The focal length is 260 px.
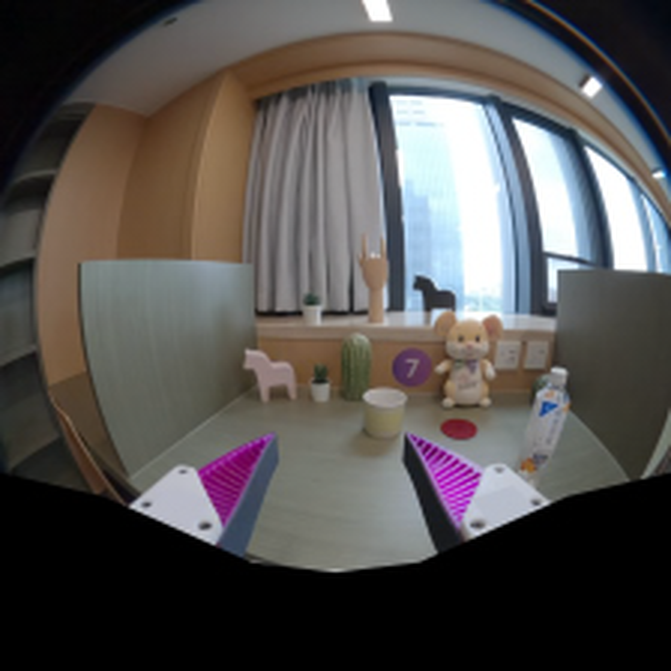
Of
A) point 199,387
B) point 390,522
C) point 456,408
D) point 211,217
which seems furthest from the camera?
point 211,217

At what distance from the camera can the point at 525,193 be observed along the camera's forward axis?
0.951 metres

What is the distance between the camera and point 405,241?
4.112 ft

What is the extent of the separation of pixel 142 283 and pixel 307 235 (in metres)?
0.748

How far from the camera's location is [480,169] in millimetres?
1098

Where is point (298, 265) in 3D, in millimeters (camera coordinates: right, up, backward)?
(-159, 288, -1054)

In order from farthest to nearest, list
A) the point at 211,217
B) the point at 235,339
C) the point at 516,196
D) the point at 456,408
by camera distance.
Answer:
the point at 516,196, the point at 211,217, the point at 235,339, the point at 456,408

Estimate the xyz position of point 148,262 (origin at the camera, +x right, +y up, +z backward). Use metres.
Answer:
(-0.364, 0.140, -0.395)

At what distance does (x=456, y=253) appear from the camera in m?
1.226

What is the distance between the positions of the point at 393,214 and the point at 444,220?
0.306 metres

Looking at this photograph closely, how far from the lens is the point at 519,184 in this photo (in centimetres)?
94.7

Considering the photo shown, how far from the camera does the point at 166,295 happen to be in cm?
45.7

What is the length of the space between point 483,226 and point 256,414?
4.568ft

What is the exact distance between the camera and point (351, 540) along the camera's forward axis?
0.269 m

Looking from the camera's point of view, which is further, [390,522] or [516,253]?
[516,253]

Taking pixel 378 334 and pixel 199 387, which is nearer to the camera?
pixel 199 387

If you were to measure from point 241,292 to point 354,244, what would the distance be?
0.521 metres

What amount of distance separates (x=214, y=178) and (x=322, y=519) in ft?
3.991

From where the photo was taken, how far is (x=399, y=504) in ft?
1.092

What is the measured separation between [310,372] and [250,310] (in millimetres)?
279

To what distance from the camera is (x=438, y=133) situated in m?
1.088

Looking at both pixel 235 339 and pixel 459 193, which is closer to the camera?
pixel 235 339

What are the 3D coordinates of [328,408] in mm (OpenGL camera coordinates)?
(-22, -199, -683)
